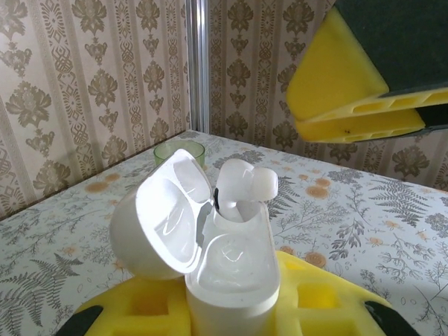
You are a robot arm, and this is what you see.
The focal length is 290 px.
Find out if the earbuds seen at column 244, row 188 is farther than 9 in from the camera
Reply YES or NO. NO
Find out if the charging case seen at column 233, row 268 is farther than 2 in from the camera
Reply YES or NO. YES
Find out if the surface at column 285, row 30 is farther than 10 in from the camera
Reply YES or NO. YES
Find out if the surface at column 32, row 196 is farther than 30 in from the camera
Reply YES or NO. NO
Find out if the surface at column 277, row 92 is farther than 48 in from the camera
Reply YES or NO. NO
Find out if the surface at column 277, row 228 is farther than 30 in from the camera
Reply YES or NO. NO
